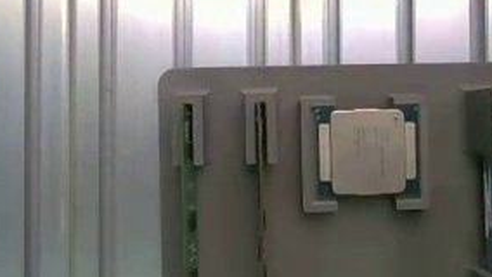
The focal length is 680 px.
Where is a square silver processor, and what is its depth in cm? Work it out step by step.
Position in the image: (364, 135)
Edge pixels: (367, 109), (367, 194)
Apparent size = 194 − 109 = 85 px
Actual size ≈ 4.3 cm
Depth = focal length × actual size ÷ apparent size = 680 × 4.3 ÷ 85 = 34.4 cm
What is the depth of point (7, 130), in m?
0.361
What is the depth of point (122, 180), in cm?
36.0
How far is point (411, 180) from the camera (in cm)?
34.7
